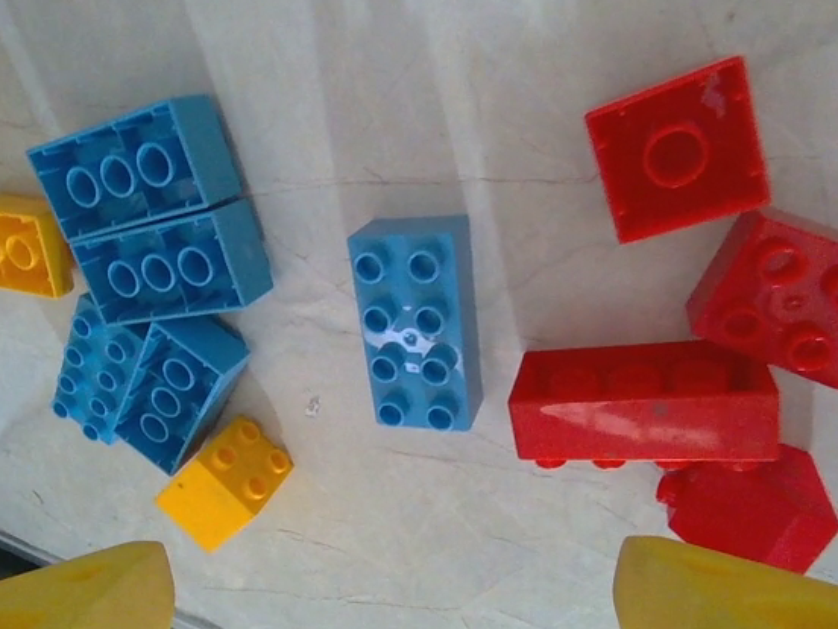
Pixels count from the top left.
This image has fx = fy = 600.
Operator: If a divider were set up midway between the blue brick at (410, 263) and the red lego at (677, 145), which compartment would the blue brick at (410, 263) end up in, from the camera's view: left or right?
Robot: left
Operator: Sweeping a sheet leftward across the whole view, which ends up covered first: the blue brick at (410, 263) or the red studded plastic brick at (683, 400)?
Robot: the red studded plastic brick
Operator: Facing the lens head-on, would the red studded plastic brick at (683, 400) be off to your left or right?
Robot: left
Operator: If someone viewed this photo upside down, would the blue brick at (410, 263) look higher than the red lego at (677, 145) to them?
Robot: yes
